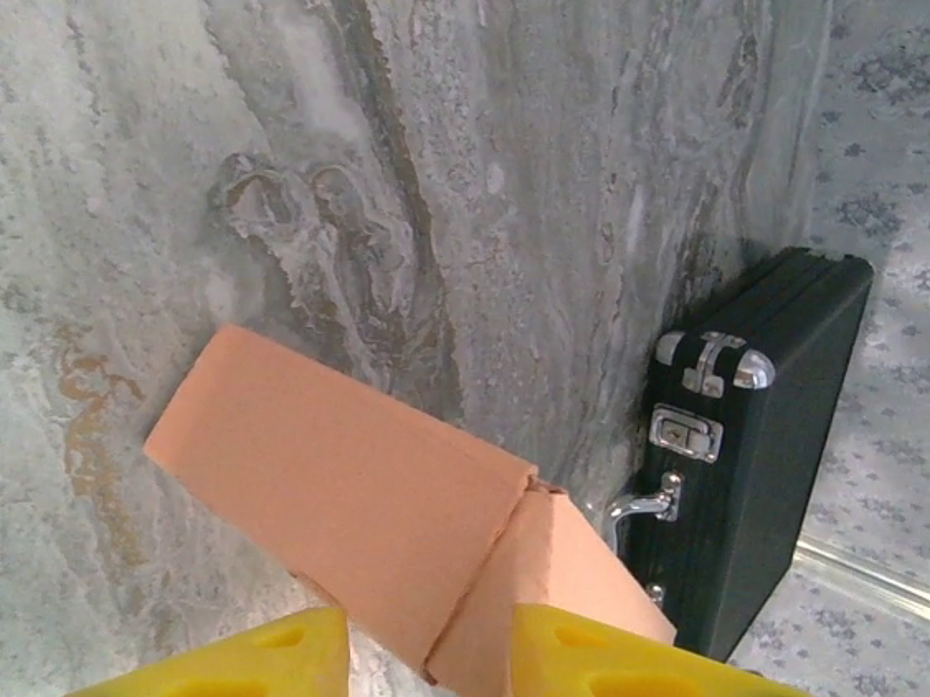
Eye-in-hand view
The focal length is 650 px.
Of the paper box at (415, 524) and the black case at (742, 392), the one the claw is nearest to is the paper box.
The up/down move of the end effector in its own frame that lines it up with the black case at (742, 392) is 0.073 m down.
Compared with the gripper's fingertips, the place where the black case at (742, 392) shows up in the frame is higher.
